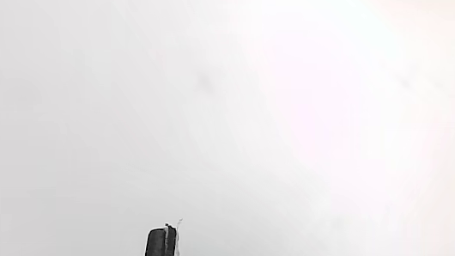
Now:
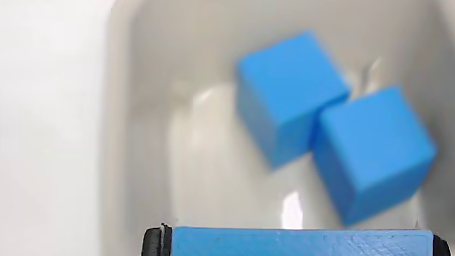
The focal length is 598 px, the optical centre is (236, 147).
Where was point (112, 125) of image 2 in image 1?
out of view
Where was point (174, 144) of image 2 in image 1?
out of view
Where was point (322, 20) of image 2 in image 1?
out of view
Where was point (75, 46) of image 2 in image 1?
out of view
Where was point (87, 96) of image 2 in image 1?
out of view
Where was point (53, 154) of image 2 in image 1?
out of view
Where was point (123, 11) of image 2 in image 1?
out of view
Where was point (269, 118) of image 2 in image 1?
out of view
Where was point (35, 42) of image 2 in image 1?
out of view
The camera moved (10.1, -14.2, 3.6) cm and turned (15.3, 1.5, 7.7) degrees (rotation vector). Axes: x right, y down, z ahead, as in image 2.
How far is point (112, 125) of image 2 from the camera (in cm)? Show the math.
In image 1: out of view, so can't triangulate
Depth ≈ 25.4 cm
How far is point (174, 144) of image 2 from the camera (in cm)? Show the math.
In image 1: out of view, so can't triangulate
Depth ≈ 35.3 cm
